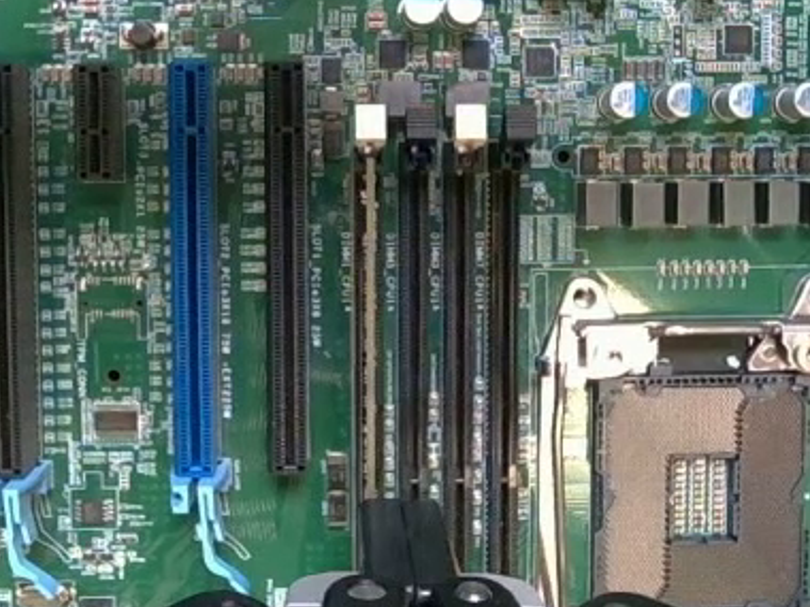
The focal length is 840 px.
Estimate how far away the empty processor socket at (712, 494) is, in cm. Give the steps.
True size ≈ 4.8 cm
Edges: (602, 493), (801, 495)
Size in pixels = √((801 - 602)² + (495 - 493)²) = 199 px
Depth = focal length · true size / size in pixels = 840 · 4.8 / 199 = 20.3 cm
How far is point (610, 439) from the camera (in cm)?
19.5
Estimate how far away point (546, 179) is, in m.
0.194
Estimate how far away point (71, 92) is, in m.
0.189
